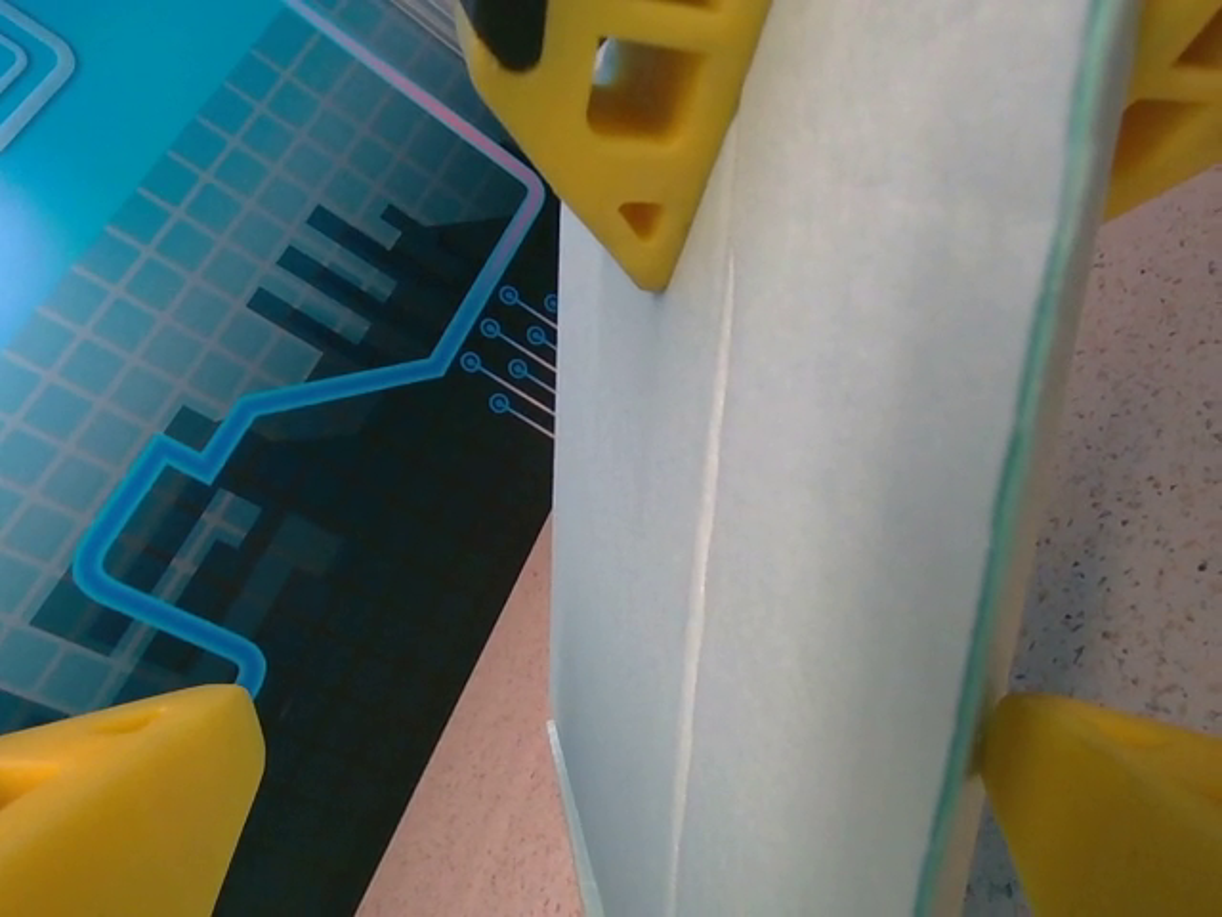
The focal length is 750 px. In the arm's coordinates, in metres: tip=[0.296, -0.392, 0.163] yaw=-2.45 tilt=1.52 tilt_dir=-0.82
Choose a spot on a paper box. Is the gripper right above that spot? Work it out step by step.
Paper box: pixel (841, 480)
Where the gripper would land: (670, 756)
Error right in the picture ≈ 0.046 m
Error up in the picture ≈ -0.009 m (measured in the arm's xy plane; from this camera angle, the point appears above the landing spot)
Picture right, in the arm's axes = (cos(yaw), sin(yaw)) = (cos(-2.45), sin(-2.45)) = (-0.770, -0.638)
Picture up, in the arm's axes = (-sin(yaw), cos(yaw)) = (0.638, -0.770)
Move = error right * picture right + error up * picture up = 0.046 * (-0.770, -0.638) + (-0.009) * (0.638, -0.770) = (-0.041, -0.022) m
New position = tip + move = (0.296, -0.392) + (-0.041, -0.022) = (0.255, -0.414) m
Length of the move = sqrt((-0.041)^2 + (-0.022)^2) = 0.047 m
Lined up (within 0.02 m)? 0.047 >= 0.02, so no
